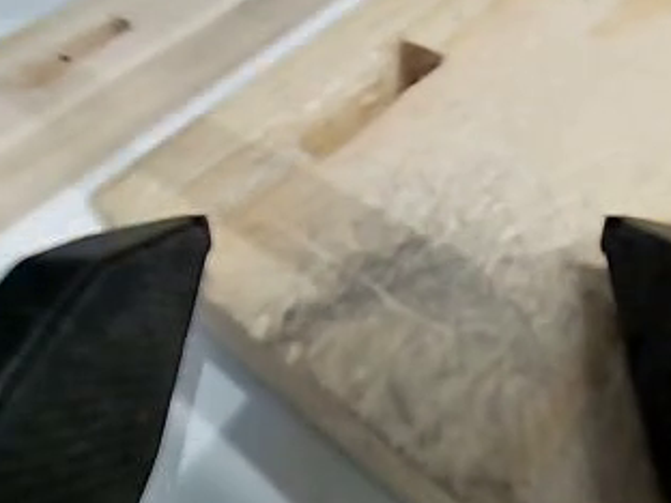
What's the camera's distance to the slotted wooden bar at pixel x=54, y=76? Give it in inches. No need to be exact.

6in

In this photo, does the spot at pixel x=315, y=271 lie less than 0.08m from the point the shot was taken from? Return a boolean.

false

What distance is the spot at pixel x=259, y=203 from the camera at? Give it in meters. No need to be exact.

0.12m

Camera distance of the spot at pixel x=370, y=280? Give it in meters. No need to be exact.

0.10m

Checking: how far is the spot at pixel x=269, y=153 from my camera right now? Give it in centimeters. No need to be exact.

13cm

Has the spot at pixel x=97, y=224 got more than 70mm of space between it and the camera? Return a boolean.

true

